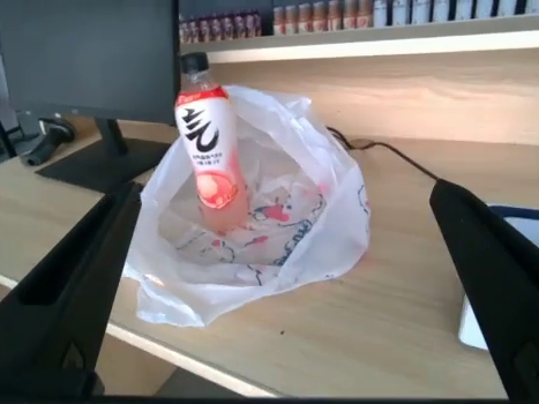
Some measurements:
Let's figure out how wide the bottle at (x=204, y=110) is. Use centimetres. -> 5.9 cm.
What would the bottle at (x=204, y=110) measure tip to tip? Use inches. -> 8.2 in.
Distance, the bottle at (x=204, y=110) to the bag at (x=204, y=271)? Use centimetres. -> 17.1 cm.
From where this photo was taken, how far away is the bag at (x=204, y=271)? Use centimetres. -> 39.1 cm.
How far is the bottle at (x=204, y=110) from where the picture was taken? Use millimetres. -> 405 mm.
